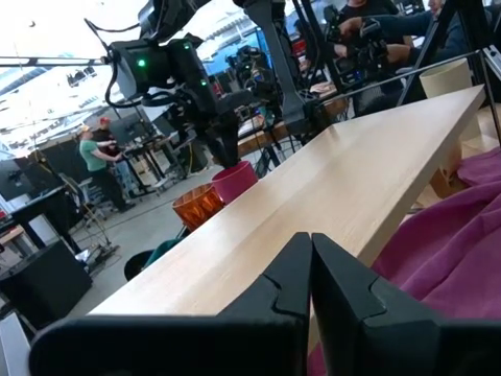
Seen from the wrist camera, the magenta cup is offset from the fingertips by 3.2 in left.
The axial distance from the jaws to the magenta cup is 15.3 in.
